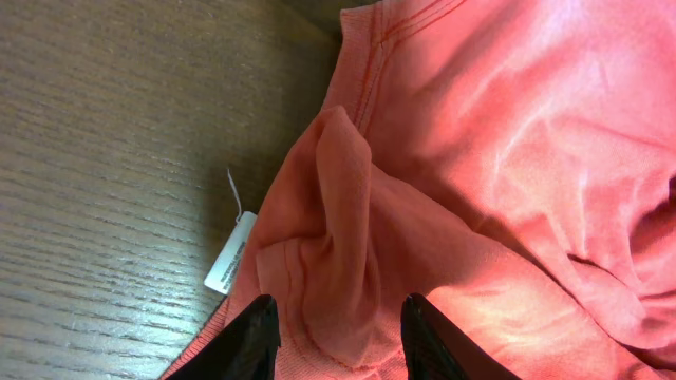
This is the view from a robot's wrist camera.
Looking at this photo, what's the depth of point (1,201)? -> 4 inches
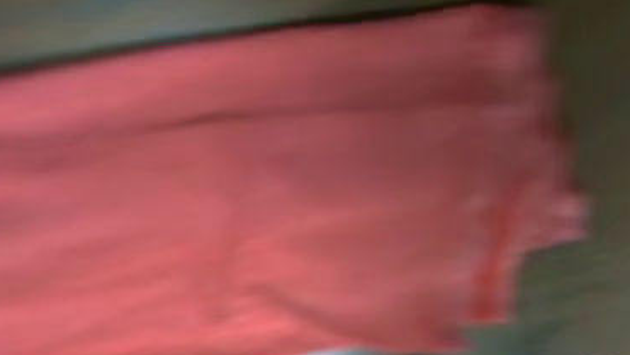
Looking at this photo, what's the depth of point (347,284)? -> 10 inches
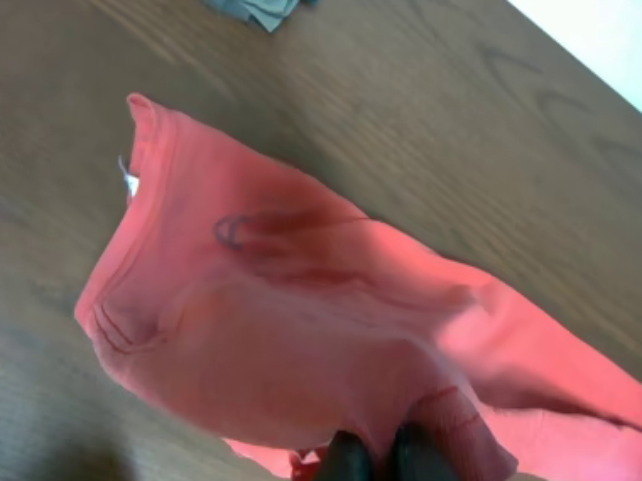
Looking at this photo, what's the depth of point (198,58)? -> 20 inches
